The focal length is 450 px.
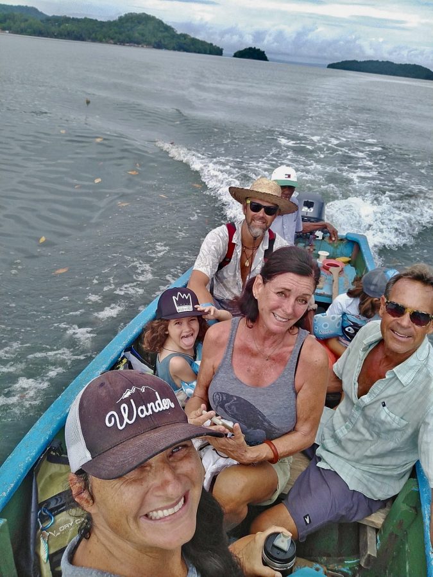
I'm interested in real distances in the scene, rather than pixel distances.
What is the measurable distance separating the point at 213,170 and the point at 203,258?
9363 millimetres

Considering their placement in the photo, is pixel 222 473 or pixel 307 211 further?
pixel 307 211

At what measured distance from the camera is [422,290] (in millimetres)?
2240

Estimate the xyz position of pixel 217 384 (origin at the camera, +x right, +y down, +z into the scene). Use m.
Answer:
(0.01, 0.51, 2.38)

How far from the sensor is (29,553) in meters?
2.22

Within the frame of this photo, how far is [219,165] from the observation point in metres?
13.1

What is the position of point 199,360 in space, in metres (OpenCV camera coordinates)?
(-0.13, 0.53, 3.27)

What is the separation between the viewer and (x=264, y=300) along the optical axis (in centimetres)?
234

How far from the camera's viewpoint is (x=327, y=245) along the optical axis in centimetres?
638

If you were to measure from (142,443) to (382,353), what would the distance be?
1760mm

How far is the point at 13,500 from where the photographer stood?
2275mm

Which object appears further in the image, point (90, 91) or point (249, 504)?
point (90, 91)

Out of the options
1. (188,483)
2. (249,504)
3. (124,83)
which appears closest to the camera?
(188,483)

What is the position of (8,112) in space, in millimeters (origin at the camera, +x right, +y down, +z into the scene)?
(-7665, -6474, 16484)

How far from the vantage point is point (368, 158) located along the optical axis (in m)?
15.6

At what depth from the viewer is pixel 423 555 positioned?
85.0 inches

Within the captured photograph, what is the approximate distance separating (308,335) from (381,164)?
14.4m

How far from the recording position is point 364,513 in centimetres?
248

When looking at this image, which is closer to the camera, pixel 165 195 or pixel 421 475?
pixel 421 475

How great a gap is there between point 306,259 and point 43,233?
6.89 meters

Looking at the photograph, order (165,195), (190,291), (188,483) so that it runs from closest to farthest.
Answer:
(188,483)
(190,291)
(165,195)

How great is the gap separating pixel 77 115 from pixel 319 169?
32.9ft

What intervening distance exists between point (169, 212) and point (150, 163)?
12.1 ft
